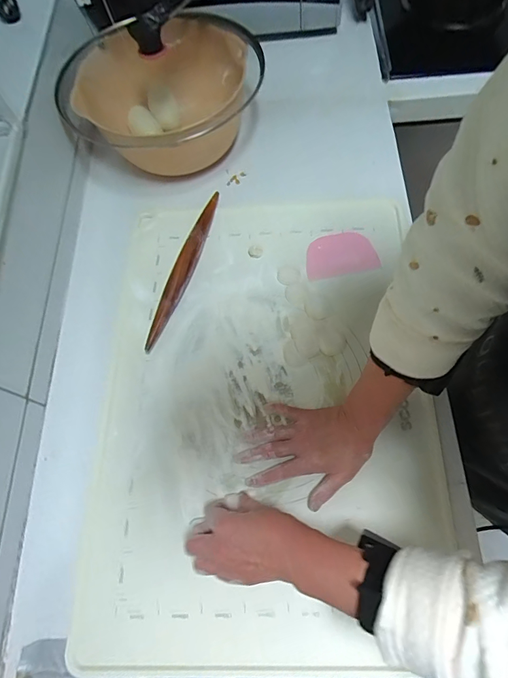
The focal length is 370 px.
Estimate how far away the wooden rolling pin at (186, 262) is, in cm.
56.5
